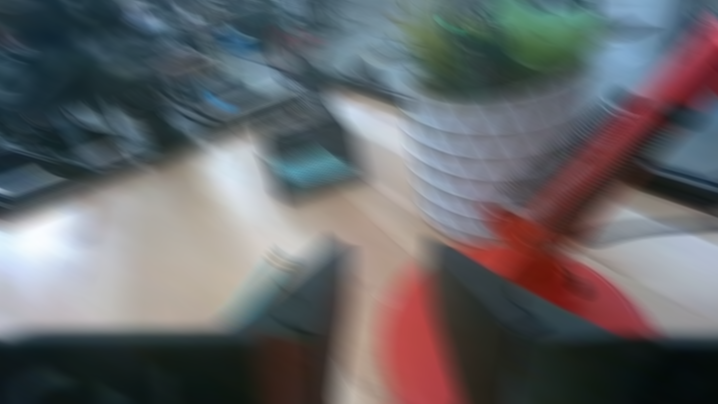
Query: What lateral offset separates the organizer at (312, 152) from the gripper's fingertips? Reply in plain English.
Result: 71 millimeters to the left to line up with the organizer at (312, 152).
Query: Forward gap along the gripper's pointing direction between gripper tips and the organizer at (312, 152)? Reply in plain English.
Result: The organizer at (312, 152): 372 millimeters.
